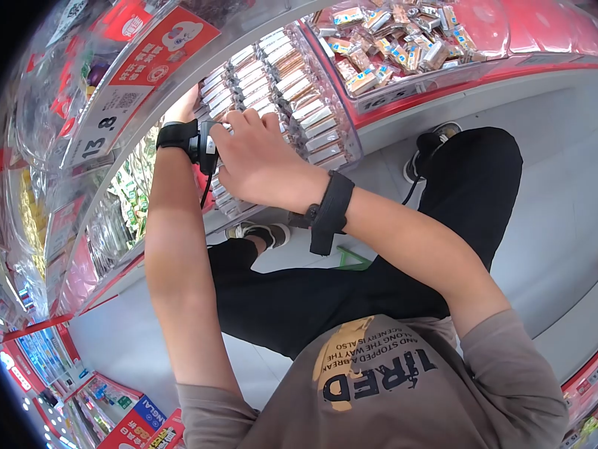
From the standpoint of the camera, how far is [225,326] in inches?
15.40

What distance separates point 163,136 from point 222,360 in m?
0.258

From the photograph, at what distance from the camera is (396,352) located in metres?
0.222

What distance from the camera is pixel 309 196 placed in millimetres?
196

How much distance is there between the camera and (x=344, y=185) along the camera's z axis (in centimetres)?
20.0

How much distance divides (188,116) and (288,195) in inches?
7.66

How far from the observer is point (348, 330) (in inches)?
11.82

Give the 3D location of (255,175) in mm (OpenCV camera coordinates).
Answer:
(-40, -44, 203)

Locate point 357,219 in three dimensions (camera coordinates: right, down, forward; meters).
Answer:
(0.052, -0.005, 0.199)

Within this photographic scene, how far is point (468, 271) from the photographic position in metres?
0.184

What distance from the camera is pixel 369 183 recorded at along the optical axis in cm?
66.8

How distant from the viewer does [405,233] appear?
19.5 cm

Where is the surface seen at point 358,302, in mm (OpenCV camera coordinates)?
(95, 128, 352)

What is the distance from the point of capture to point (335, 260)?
753 millimetres

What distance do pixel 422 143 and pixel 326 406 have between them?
21.99 inches

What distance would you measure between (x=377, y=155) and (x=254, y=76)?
503 millimetres
